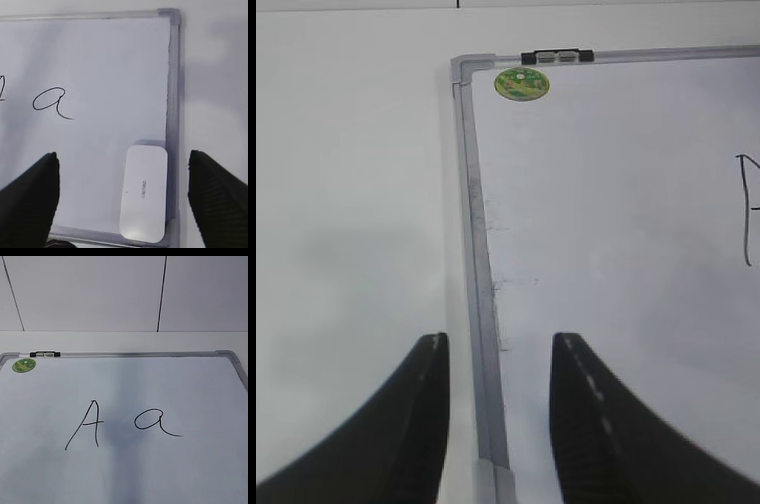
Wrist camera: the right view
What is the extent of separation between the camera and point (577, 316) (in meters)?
0.351

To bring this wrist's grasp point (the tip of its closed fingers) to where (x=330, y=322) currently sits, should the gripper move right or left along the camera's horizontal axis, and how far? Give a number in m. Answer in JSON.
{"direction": "left", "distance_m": 0.116}

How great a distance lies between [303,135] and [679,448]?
447 millimetres

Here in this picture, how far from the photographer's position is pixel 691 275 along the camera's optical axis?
0.374 m

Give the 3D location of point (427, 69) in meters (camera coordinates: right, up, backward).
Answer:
(-0.081, 0.186, -0.516)

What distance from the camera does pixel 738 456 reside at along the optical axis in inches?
11.86

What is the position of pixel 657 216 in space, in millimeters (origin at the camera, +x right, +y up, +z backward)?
(116, 28, -407)

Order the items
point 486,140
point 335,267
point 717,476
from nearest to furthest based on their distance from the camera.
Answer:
point 717,476 → point 335,267 → point 486,140

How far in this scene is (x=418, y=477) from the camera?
8.1cm

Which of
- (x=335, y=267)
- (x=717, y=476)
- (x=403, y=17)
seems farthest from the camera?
(x=403, y=17)

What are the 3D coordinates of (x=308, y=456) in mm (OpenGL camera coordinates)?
(-27, -28, -72)

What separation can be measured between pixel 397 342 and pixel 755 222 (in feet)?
0.927

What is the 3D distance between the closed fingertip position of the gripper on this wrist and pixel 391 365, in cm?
22.0

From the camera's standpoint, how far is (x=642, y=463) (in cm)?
7.1

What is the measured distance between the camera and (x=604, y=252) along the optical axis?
384 millimetres

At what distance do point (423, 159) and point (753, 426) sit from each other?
30.6 centimetres

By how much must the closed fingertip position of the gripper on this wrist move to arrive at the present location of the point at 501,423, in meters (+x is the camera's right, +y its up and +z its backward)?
(-0.003, -0.068, -0.186)

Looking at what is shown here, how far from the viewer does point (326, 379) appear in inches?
12.51

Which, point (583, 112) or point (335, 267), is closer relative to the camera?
point (335, 267)

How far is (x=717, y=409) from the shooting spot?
31.7 cm

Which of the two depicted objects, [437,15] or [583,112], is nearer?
[583,112]

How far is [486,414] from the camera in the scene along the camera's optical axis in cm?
30.9

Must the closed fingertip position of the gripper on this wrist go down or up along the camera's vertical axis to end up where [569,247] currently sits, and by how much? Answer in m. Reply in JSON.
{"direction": "up", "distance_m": 0.035}

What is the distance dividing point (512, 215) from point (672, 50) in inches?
11.37

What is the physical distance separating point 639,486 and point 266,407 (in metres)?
0.295

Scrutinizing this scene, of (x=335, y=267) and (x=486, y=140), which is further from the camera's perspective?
(x=486, y=140)

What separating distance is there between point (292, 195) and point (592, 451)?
0.381 m
